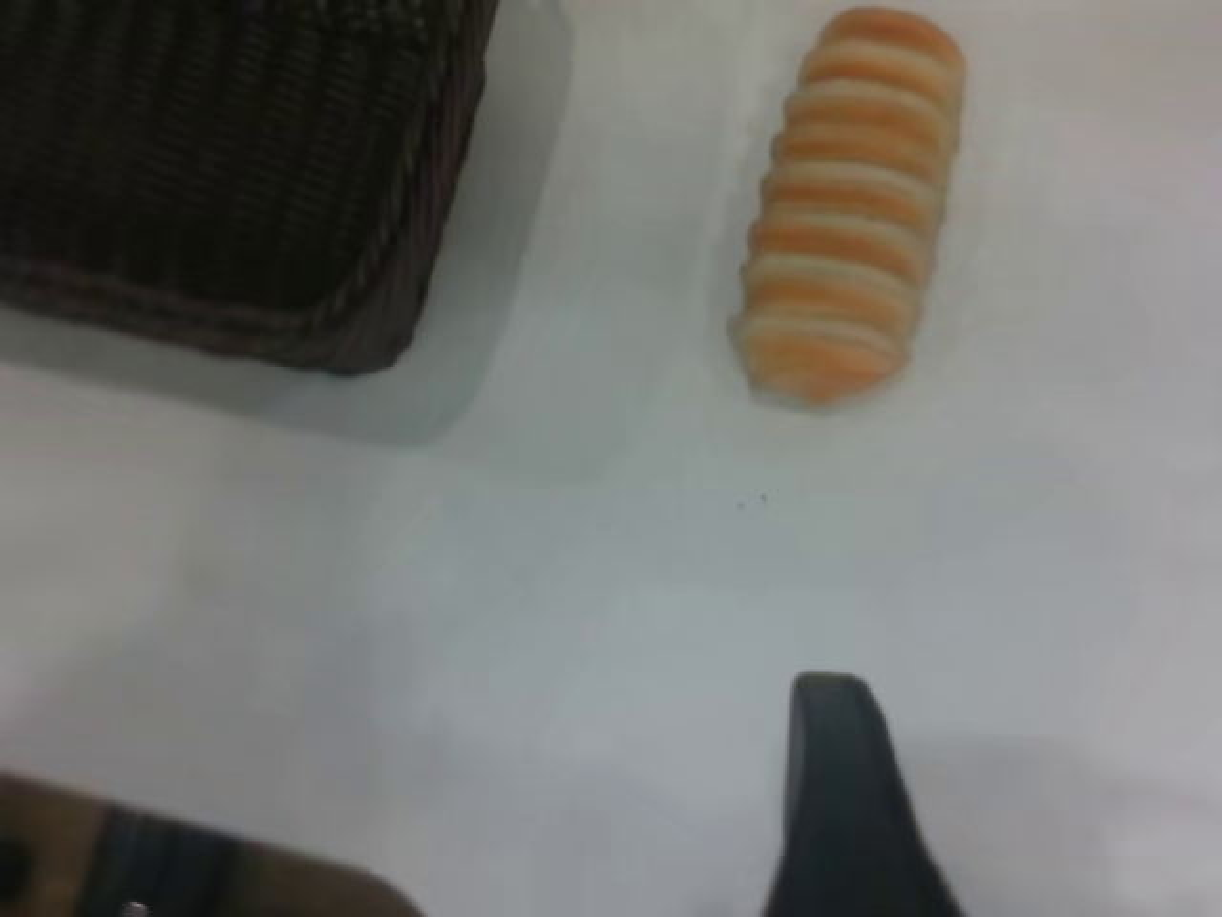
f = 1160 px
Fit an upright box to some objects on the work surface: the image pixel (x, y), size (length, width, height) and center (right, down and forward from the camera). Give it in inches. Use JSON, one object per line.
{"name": "bread loaf", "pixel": [837, 270], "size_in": [5.5, 2.4, 1.8], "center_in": [3.4, -3.4, 16.6]}

